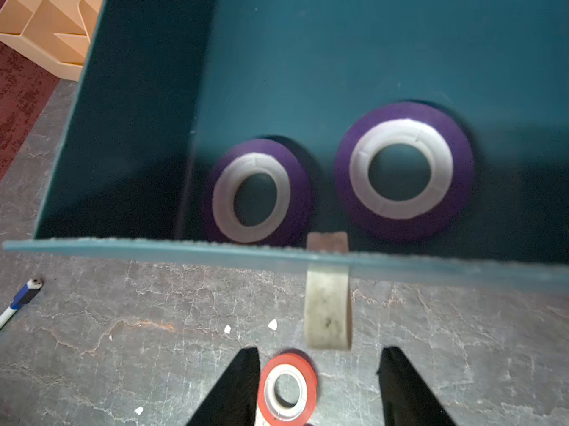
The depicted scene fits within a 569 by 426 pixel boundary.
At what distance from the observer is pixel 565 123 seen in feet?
0.31

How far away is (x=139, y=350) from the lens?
0.32 meters

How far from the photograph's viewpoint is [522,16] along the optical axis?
10.7 cm

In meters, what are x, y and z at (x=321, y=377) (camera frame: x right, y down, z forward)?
(0.033, 0.133, 0.250)

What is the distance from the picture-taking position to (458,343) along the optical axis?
0.22m

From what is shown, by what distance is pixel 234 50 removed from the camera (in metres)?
0.16

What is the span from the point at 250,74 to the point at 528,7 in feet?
0.42

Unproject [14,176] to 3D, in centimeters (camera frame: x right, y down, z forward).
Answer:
(-41.3, -5.3, 48.7)

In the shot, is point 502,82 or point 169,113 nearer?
point 502,82

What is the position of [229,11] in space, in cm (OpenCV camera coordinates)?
(-3.1, -10.9, 16.5)

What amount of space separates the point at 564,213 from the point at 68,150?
6.92 inches

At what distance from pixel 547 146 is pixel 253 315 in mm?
257

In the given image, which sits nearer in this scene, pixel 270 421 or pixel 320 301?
pixel 320 301

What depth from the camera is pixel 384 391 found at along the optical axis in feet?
0.29

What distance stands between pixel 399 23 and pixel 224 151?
10.3 centimetres

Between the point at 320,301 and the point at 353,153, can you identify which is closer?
the point at 320,301

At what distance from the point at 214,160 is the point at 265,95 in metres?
0.04

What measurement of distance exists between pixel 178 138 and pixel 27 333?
39.1cm

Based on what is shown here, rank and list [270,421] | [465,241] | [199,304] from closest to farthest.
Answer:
[465,241] < [270,421] < [199,304]

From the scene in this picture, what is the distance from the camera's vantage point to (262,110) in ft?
0.48

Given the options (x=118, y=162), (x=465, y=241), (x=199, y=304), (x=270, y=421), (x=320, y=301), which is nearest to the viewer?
(x=320, y=301)

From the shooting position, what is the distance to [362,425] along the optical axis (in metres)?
0.23

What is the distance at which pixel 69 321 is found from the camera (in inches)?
14.56
